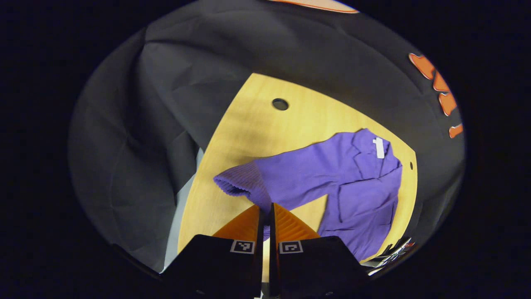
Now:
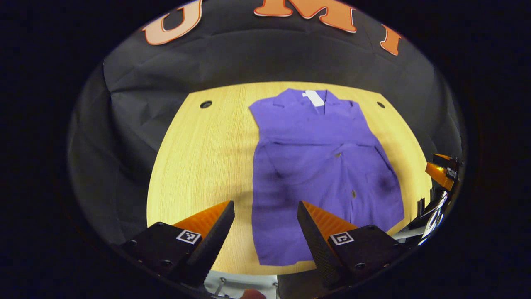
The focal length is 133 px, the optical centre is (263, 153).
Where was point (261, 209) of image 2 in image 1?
hidden
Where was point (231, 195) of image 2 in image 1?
hidden
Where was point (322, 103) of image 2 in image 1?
[382, 155]
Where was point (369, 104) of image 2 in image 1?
[406, 164]
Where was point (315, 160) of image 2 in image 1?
[361, 212]
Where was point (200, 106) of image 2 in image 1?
[273, 103]
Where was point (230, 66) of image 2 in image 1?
[330, 74]
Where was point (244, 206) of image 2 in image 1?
hidden
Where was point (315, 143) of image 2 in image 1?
[368, 198]
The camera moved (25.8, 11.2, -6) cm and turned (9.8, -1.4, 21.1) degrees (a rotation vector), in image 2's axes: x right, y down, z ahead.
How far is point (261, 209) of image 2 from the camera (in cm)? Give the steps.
Same point in image 1: hidden, so can't triangulate
Depth by eye ≈ 26.9 cm
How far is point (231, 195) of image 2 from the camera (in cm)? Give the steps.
Same point in image 1: hidden, so can't triangulate
Depth by eye ≈ 29.4 cm
